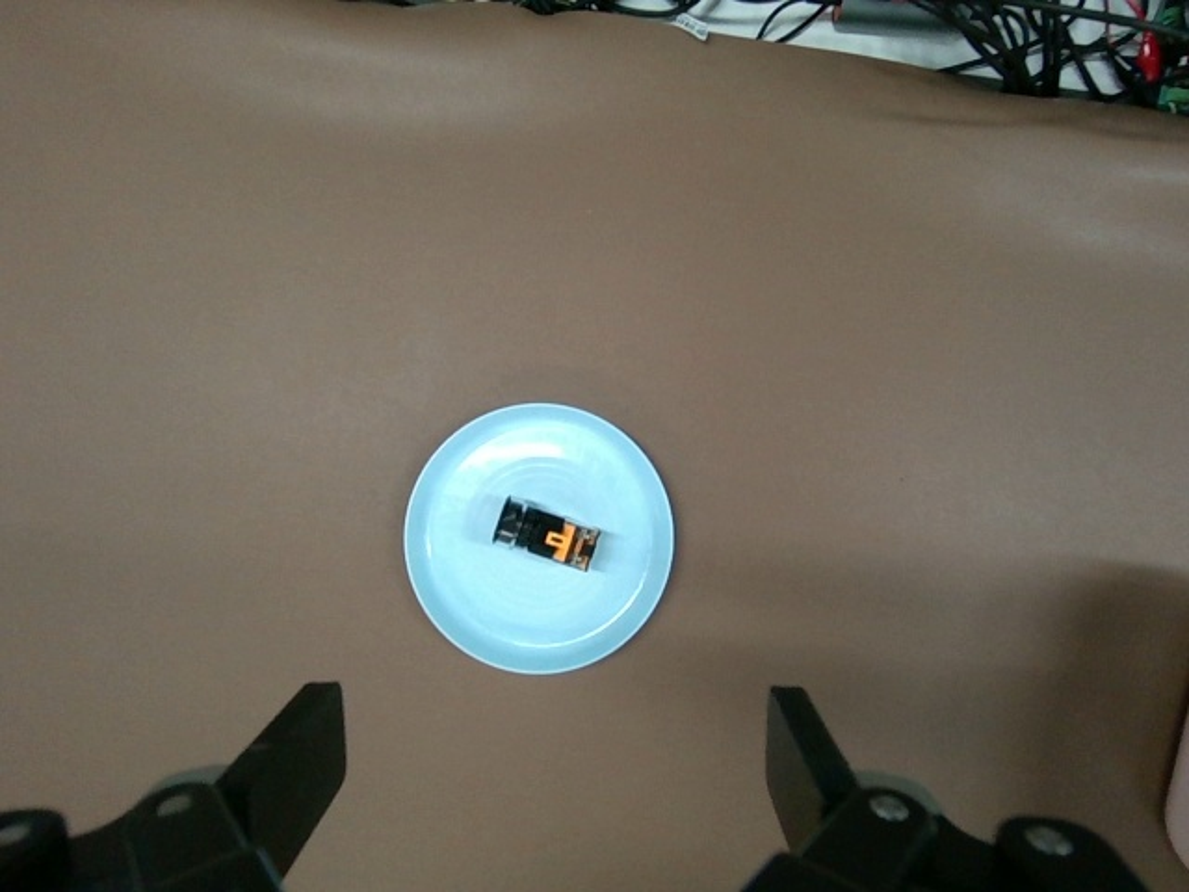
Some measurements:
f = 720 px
[request] narrower than 10 centimetres, the light blue plate? (Y/N)
[reply] N
[request] What's the distance from my viewpoint to the light blue plate?
[reply] 50.8 centimetres
